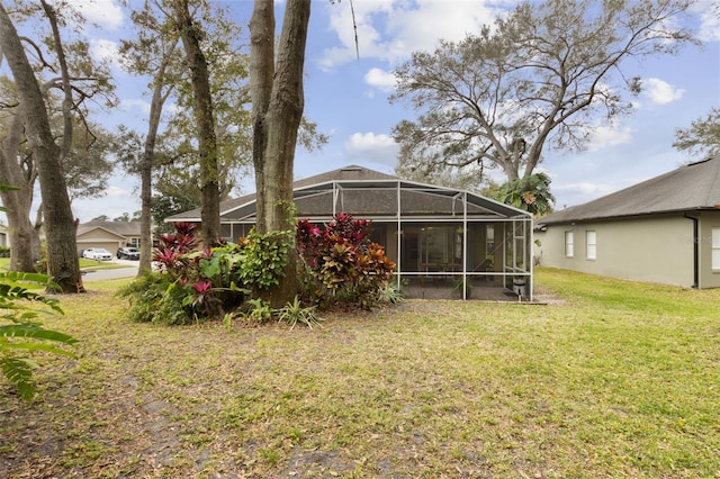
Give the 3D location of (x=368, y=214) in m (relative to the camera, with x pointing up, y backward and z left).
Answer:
(0.83, -11.27, -0.28)

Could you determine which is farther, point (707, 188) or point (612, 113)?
point (612, 113)

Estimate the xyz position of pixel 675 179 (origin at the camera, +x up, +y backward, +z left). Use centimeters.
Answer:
(246, -1411, -1291)

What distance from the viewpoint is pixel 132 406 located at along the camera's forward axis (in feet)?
9.21

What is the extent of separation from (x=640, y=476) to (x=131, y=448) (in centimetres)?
334

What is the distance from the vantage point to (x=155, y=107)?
1367 cm

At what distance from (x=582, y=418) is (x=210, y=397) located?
3.12m

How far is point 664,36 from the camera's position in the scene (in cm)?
1550

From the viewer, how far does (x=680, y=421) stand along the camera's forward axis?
2799 mm

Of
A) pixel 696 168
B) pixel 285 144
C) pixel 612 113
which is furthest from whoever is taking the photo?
pixel 612 113

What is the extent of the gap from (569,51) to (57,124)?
27.1 metres

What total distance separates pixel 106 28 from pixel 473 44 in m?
16.8

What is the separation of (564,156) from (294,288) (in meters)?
21.1

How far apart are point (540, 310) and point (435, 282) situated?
15.2 feet

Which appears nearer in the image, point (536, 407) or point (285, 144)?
point (536, 407)

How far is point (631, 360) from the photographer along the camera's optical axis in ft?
13.5

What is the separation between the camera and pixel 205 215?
7.48 meters

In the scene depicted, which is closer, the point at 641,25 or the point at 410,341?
the point at 410,341

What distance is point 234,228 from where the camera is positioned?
41.7 ft

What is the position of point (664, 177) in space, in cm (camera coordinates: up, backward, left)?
(277, -1528, -1349)

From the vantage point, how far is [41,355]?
371cm

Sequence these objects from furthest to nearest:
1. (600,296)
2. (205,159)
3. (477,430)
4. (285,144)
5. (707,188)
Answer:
(707,188), (600,296), (205,159), (285,144), (477,430)

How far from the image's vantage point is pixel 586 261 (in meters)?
16.3
